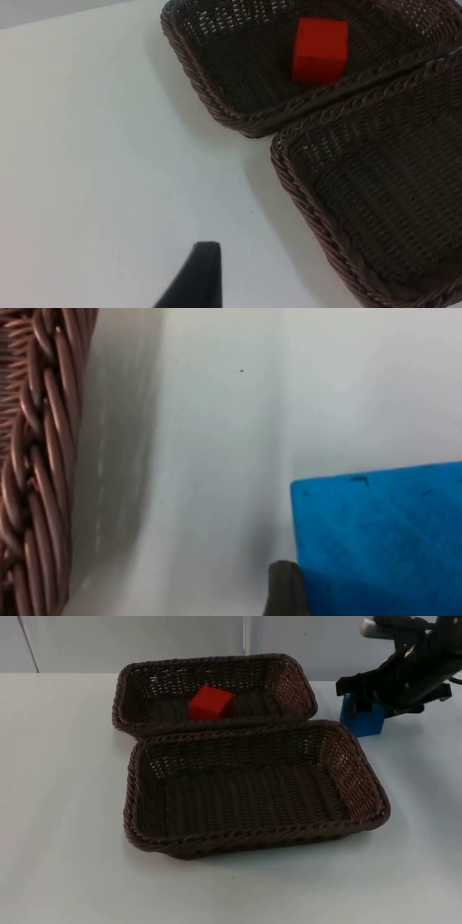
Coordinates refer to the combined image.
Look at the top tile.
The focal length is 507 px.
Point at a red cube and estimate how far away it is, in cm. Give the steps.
Position in the image: (322, 50)
Endpoints: (294, 48), (347, 54)
Size in pixels = sqrt((347 - 294)^2 + (54 - 48)^2) = 53 px
Physical size: about 5.3 cm
Depth = focal length * physical size / size in pixels = 507 * 5.3 / 53 = 50.7 cm
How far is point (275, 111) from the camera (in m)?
0.465
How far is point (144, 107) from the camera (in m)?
0.562
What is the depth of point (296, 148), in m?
0.465
